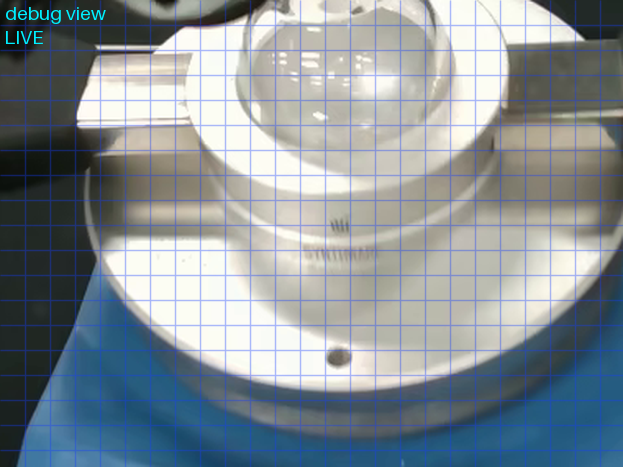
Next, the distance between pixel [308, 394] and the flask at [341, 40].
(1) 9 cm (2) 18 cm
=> 1
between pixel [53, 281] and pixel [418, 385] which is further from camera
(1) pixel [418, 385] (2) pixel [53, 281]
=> 2
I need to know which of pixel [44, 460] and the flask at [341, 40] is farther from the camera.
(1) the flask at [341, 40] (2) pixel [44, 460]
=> 2
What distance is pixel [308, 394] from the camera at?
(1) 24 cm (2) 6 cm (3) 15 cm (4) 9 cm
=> 1
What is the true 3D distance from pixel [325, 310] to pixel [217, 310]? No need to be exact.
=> 3 cm
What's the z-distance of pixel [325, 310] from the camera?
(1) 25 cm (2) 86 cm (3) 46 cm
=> 1
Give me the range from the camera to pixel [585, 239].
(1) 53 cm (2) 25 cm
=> 2
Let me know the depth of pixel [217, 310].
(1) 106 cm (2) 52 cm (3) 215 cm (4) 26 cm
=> 4
